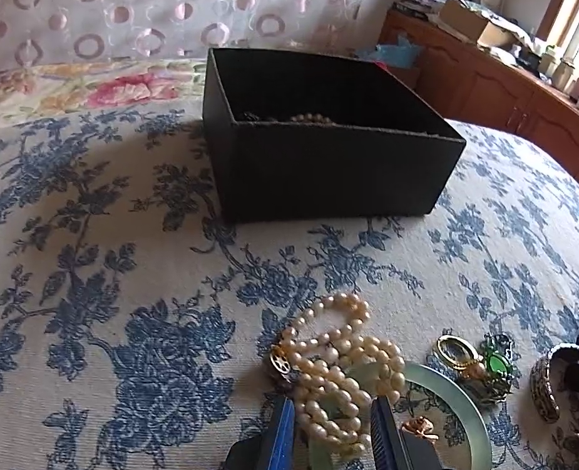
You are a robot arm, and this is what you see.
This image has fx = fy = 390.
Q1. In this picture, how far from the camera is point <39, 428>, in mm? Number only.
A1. 104

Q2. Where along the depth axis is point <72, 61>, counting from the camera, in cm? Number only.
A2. 161.6

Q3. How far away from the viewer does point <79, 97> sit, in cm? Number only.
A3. 95.0

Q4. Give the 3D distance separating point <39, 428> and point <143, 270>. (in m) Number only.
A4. 0.081

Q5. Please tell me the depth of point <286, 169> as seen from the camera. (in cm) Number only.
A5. 17.7

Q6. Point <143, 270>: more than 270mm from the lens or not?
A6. No.

